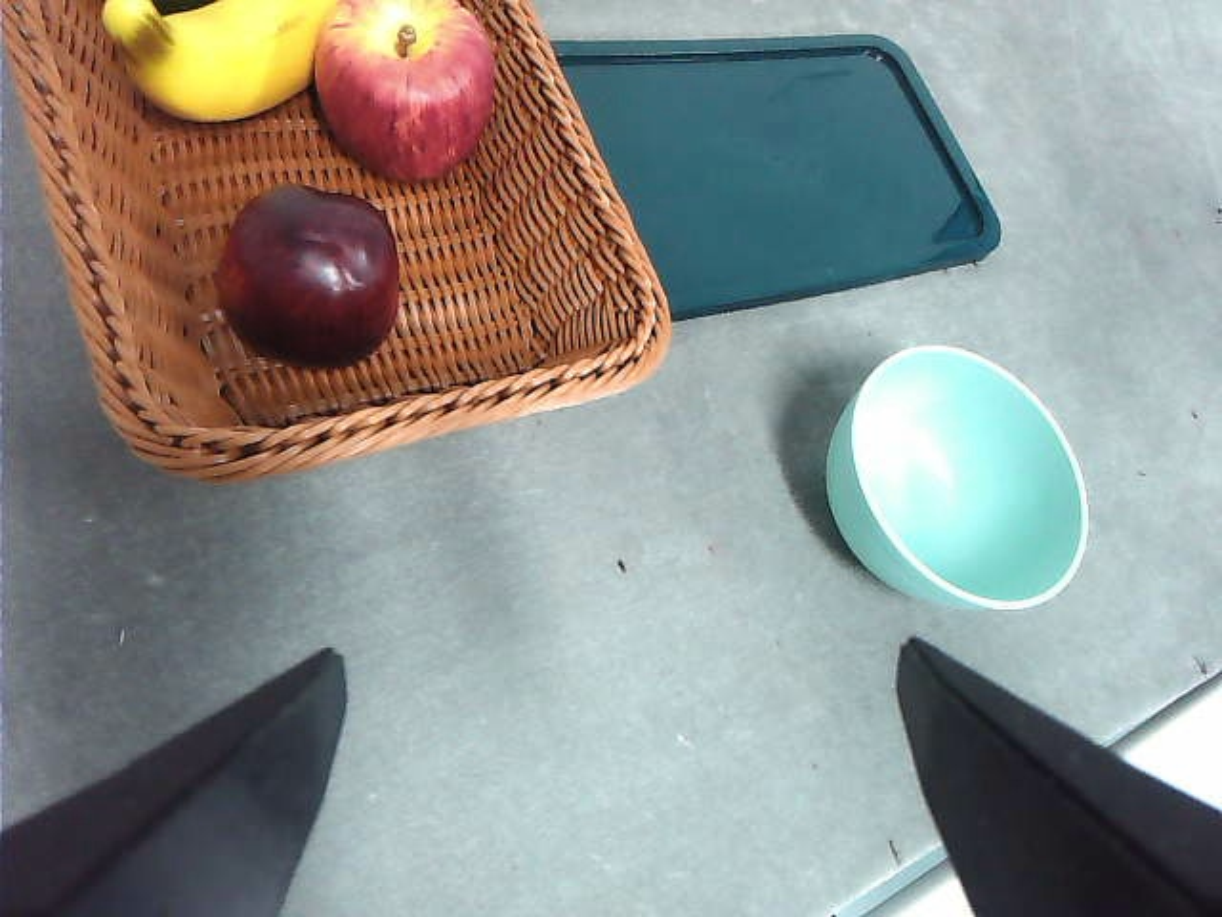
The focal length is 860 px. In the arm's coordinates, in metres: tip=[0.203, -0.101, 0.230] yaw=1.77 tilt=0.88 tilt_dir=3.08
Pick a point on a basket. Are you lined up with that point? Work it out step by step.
Basket: at (571, 251)
Going straight down, the gripper lands at: (446, 818)
Error right in the picture ≈ 0.025 m
Error up in the picture ≈ 0.214 m
Picture right, in the arm's axes = (cos(yaw), sin(yaw)) = (cos(1.77), sin(1.77)) = (-0.198, 0.980)
Picture up, in the arm's axes = (-sin(yaw), cos(yaw)) = (-0.980, -0.198)
Move = error right × picture right + error up × picture up = 0.025 × (-0.198, 0.980) + 0.214 × (-0.980, -0.198) = (-0.215, -0.018) m
New position = tip + move = (0.203, -0.101) + (-0.215, -0.018) = (-0.012, -0.119) m
Length of the move = √((-0.215)² + (-0.018)²) = 0.216 m
Lined up (within 0.02 m)? 0.216 ≥ 0.02, so no
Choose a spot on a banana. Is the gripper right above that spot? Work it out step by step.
Banana: at (218, 56)
Going straight down, the gripper lands at: (446, 818)
Error right in the picture ≈ -0.115 m
Error up in the picture ≈ 0.246 m
Picture right, in the arm's axes = (cos(yaw), sin(yaw)) = (cos(1.77), sin(1.77)) = (-0.198, 0.980)
Picture up, in the arm's axes = (-sin(yaw), cos(yaw)) = (-0.980, -0.198)
Move = error right × picture right + error up × picture up = -0.115 × (-0.198, 0.980) + 0.246 × (-0.980, -0.198) = (-0.218, -0.161) m
New position = tip + move = (0.203, -0.101) + (-0.218, -0.161) = (-0.015, -0.262) m
Length of the move = √((-0.218)² + (-0.161)²) = 0.271 m
Lined up (within 0.02 m)? 0.271 ≥ 0.02, so no
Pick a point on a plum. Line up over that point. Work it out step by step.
Plum: at (308, 274)
Going straight down, the gripper lands at: (446, 818)
Error right in the picture ≈ -0.070 m
Error up in the picture ≈ 0.157 m
Picture right, in the arm's axes = (cos(yaw), sin(yaw)) = (cos(1.77), sin(1.77)) = (-0.198, 0.980)
Picture up, in the arm's axes = (-sin(yaw), cos(yaw)) = (-0.980, -0.198)
Move = error right × picture right + error up × picture up = -0.070 × (-0.198, 0.980) + 0.157 × (-0.980, -0.198) = (-0.140, -0.100) m
New position = tip + move = (0.203, -0.101) + (-0.140, -0.100) = (0.063, -0.201) m
Length of the move = √((-0.140)² + (-0.100)²) = 0.172 m
Lined up before the move (within 0.02 m)? 0.172 ≥ 0.02, so no
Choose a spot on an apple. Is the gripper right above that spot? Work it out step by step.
Apple: at (405, 83)
Going straight down, the gripper lands at: (446, 818)
Error right in the picture ≈ -0.050 m
Error up in the picture ≈ 0.245 m
Picture right, in the arm's axes = (cos(yaw), sin(yaw)) = (cos(1.77), sin(1.77)) = (-0.198, 0.980)
Picture up, in the arm's axes = (-sin(yaw), cos(yaw)) = (-0.980, -0.198)
Move = error right × picture right + error up × picture up = -0.050 × (-0.198, 0.980) + 0.245 × (-0.980, -0.198) = (-0.230, -0.098) m
New position = tip + move = (0.203, -0.101) + (-0.230, -0.098) = (-0.027, -0.199) m
Length of the move = √((-0.230)² + (-0.098)²) = 0.250 m
Lined up (within 0.02 m)? 0.250 ≥ 0.02, so no
